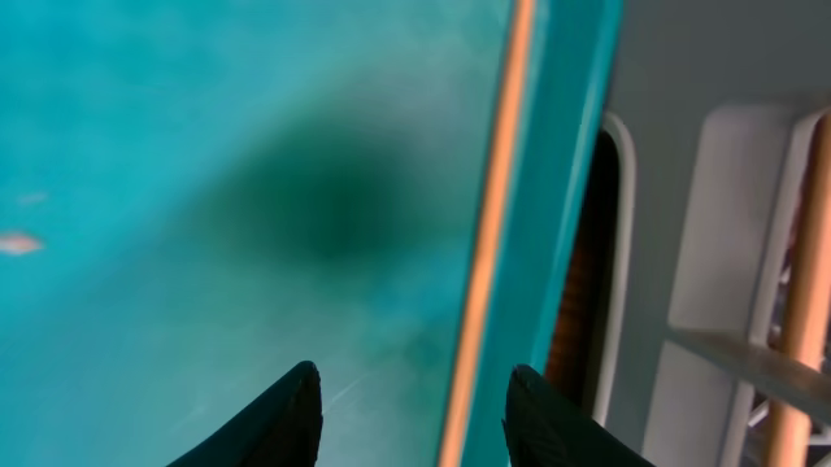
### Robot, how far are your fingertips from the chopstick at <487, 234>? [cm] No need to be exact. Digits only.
6

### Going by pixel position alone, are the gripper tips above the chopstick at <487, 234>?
no

